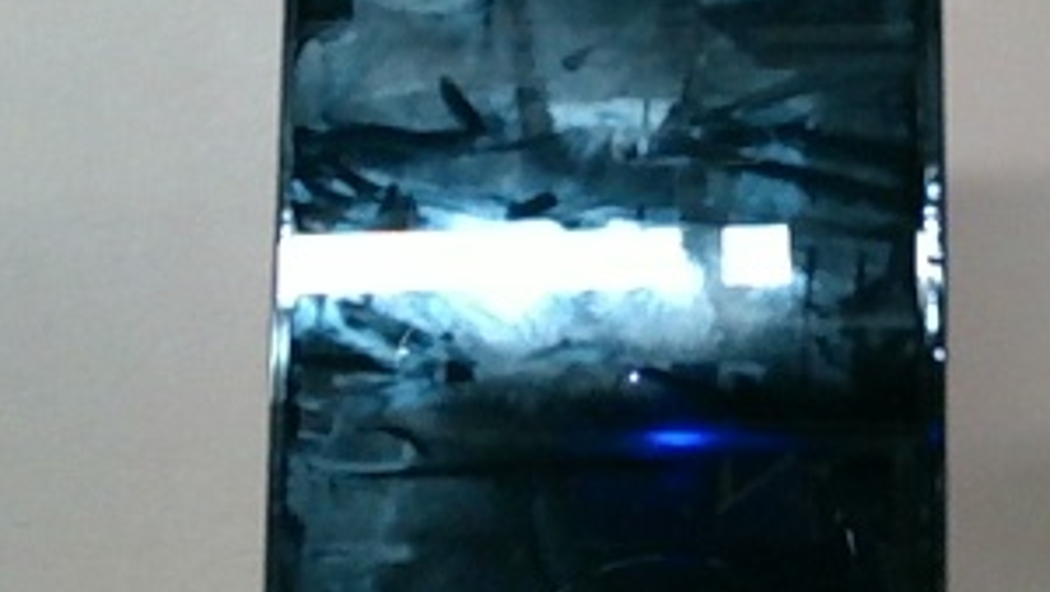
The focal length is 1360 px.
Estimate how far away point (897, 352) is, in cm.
13.9
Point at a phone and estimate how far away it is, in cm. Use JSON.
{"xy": [603, 551], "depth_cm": 13.8}
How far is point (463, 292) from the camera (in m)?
0.141
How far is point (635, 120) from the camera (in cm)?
14.2
